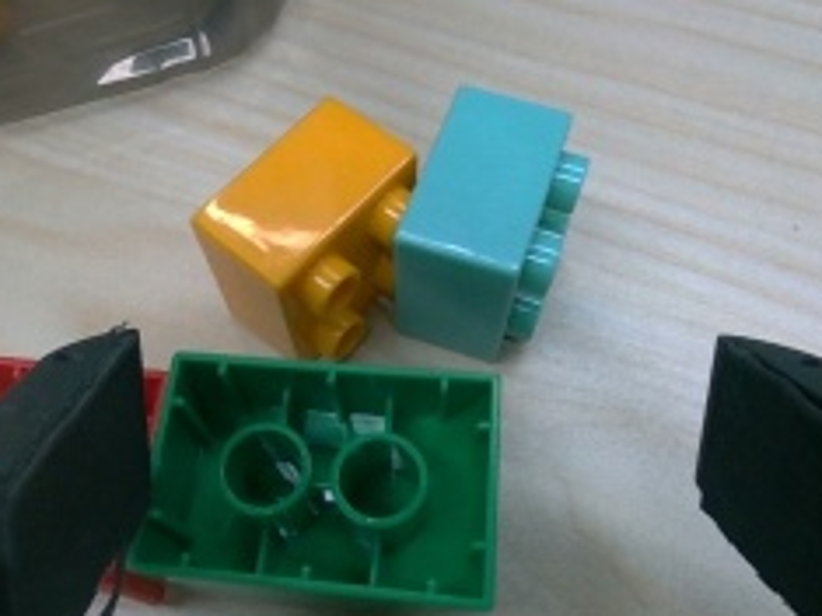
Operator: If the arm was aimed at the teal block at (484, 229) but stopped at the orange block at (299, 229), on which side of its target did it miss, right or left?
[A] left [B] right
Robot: A
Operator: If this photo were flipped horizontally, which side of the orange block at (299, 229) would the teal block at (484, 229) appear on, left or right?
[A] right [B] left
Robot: B
